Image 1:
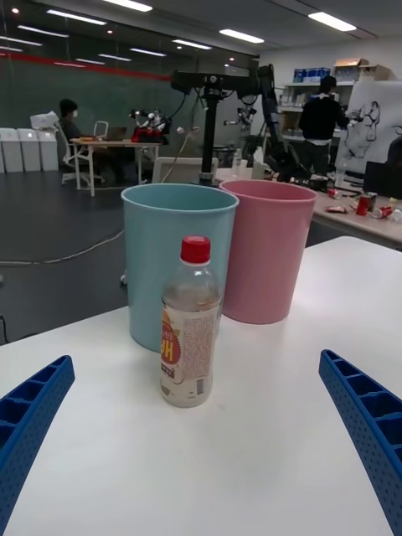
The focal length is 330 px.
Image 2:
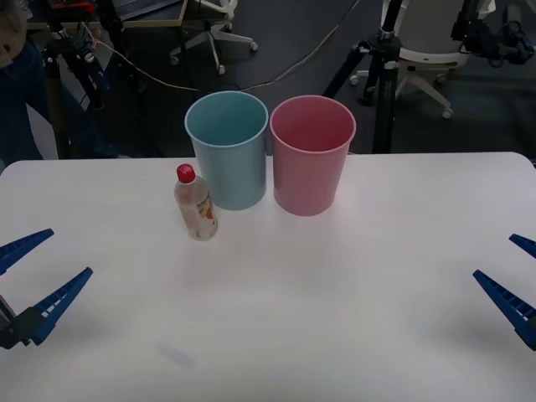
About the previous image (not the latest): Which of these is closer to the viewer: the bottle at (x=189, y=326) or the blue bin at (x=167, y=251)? The bottle
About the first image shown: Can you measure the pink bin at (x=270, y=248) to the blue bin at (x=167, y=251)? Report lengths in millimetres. 179 mm
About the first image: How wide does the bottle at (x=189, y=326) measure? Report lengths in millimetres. 65 mm
